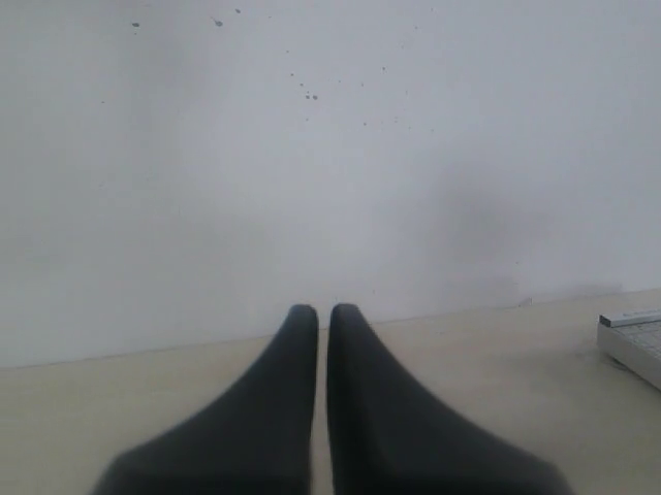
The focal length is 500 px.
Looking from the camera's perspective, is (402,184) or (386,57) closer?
(386,57)

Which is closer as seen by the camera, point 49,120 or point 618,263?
point 49,120

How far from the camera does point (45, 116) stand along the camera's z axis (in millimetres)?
595

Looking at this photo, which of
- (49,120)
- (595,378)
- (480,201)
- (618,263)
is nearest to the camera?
(595,378)

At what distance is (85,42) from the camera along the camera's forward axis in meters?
0.580

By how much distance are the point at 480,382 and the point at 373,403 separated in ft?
1.744

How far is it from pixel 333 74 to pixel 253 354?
0.378 m

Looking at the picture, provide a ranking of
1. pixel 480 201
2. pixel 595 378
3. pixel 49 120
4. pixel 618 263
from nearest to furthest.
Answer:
pixel 595 378 → pixel 49 120 → pixel 480 201 → pixel 618 263

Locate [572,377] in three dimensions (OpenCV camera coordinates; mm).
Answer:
(273, 168, 551)

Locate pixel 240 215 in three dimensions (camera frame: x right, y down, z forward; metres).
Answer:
(-0.109, -0.013, 0.651)

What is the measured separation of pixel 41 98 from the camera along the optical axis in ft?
1.935

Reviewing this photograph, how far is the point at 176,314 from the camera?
678 millimetres

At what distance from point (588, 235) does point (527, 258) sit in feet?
0.304

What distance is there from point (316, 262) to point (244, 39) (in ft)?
0.976

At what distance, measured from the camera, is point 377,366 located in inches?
3.53

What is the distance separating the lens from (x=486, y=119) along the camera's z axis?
655 millimetres

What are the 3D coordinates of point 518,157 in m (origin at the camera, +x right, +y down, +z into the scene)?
(0.264, -0.092, 0.674)

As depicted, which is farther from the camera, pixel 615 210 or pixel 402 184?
pixel 615 210

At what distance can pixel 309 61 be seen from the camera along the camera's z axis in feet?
2.004

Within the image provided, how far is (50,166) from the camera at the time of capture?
610 millimetres

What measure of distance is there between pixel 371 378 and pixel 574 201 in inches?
27.88

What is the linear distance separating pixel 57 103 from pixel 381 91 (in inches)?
15.36

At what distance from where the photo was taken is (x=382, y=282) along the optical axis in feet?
2.291
